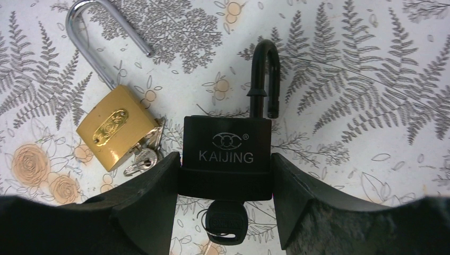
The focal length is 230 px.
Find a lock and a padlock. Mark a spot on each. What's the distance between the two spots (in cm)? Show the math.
Lock: at (225, 172), depth: about 13.2 cm
Padlock: at (114, 127), depth: about 17.8 cm
Difference in the image plane: about 9.1 cm
Depth difference = 17.8 - 13.2 = 4.6 cm
Total distance = sqrt(difference in the image plane^2 + depth difference^2) = sqrt(9.1^2 + 4.6^2) = 10.2 cm
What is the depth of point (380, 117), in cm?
16.5
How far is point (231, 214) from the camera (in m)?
0.132
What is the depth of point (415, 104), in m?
0.161
